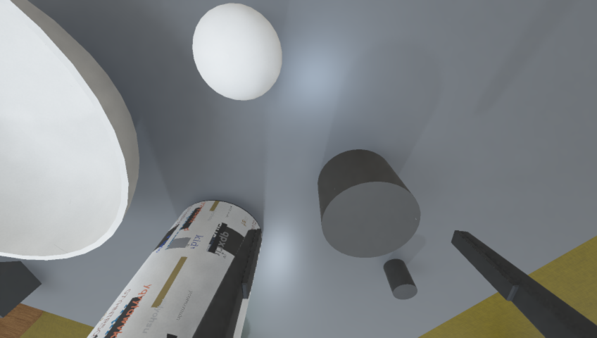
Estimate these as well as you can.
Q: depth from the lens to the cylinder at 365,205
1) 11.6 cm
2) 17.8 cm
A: 1
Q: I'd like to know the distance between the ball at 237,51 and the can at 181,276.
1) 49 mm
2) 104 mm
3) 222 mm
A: 2
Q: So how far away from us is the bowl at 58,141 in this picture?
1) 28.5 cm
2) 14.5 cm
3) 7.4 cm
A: 2
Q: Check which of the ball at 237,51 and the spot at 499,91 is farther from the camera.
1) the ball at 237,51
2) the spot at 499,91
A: 2
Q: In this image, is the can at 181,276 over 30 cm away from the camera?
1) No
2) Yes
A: 1
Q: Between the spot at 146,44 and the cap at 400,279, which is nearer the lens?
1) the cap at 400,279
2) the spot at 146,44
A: 2
